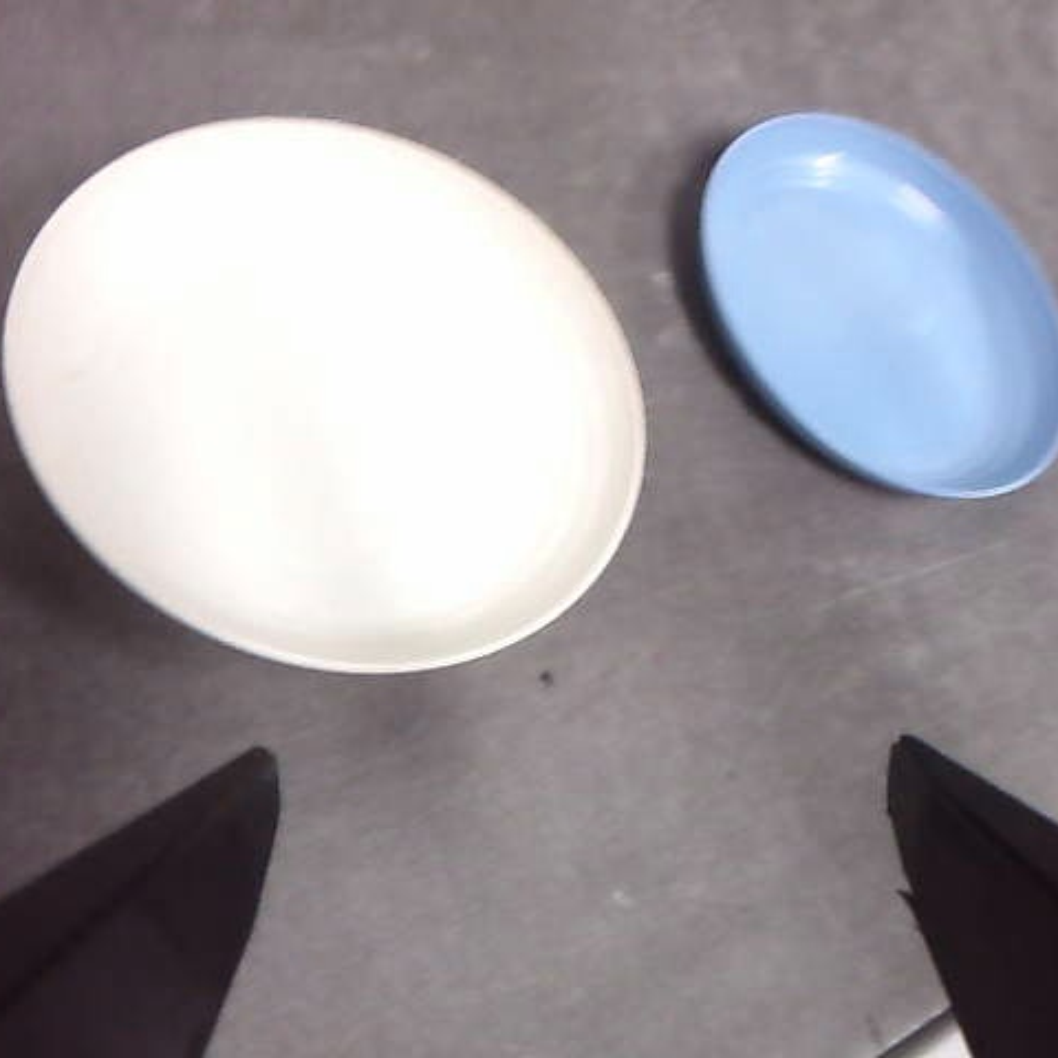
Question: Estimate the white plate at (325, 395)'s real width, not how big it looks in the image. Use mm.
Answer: The white plate at (325, 395) measures 201 mm across.

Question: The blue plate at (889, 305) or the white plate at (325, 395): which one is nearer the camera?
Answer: Comparing the blue plate at (889, 305) and the white plate at (325, 395), the smaller distance from the camera belongs to the white plate.

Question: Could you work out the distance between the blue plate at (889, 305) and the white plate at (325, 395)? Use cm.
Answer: The blue plate at (889, 305) and the white plate at (325, 395) sit about 27.6 cm from each other.

